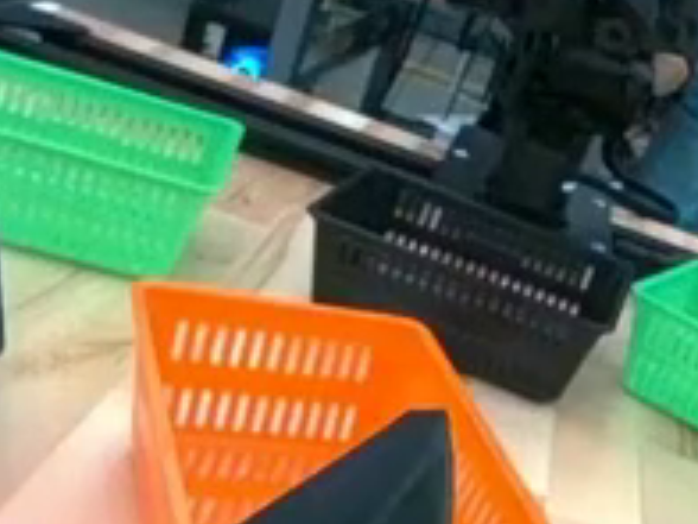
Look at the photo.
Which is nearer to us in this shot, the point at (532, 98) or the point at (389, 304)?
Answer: the point at (389, 304)
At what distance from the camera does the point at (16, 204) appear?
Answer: 544 mm
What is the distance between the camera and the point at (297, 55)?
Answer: 2081 mm
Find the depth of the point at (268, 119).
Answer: 826 mm
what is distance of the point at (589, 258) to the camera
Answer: 625 mm
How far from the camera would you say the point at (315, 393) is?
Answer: 447 mm
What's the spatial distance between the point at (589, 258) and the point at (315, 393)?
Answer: 234 mm
